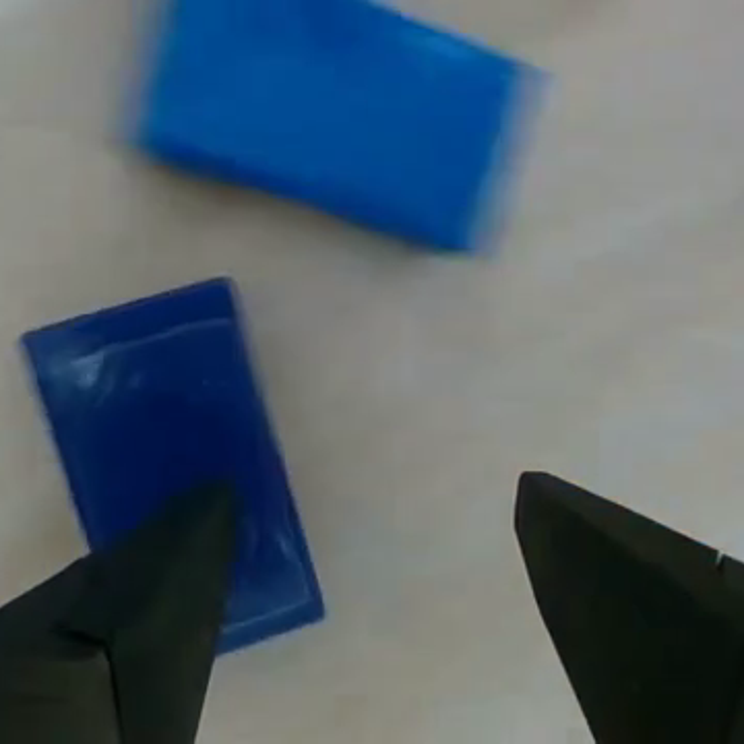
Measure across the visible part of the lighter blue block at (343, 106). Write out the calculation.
Real span ≈ 6.1 cm
Edges: (150, 44), (510, 160)
Apparent span = √((510 - 150)² + (160 - 44)²) = 378 px
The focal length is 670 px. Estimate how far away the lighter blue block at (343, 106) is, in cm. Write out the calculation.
Depth = focal length · real span / apparent span = 670 · 6.1 / 378 = 10.8 cm
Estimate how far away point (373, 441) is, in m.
0.131
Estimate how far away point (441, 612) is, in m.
0.139
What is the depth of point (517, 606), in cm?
14.2
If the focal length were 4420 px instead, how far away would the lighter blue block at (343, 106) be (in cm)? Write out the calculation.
Depth = focal length · real span / apparent span = 4420 · 6.1 / 378 = 71.3 cm
